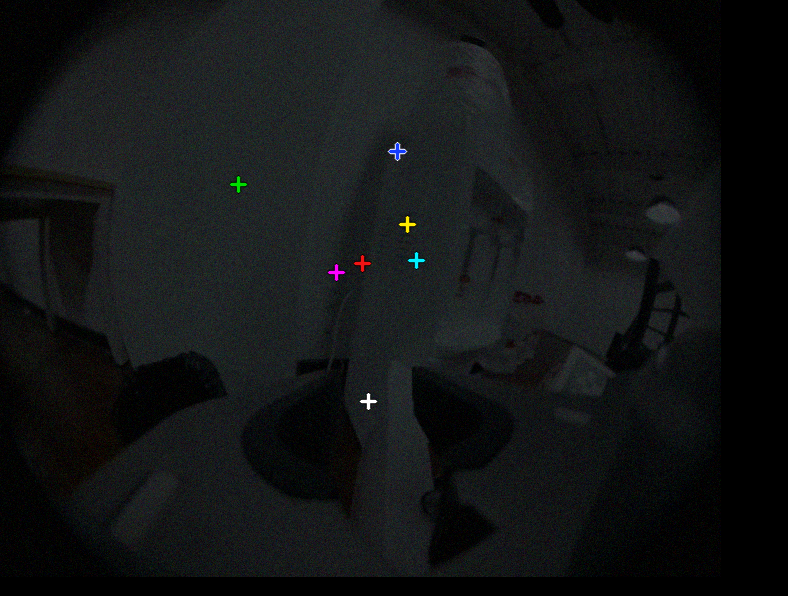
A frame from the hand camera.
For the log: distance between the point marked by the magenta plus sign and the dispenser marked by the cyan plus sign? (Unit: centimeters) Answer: 34.9 cm
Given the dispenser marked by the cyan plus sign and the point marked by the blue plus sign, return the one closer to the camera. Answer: the dispenser marked by the cyan plus sign
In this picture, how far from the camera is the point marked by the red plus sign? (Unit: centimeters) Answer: 59.5 cm
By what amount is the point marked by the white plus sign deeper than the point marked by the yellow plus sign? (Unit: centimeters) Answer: 6.2 cm
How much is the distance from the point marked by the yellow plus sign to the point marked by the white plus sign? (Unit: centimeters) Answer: 41.1 cm
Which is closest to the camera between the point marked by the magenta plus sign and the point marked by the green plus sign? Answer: the point marked by the green plus sign
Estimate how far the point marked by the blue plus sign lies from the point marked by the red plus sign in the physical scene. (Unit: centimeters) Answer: 43.6 cm
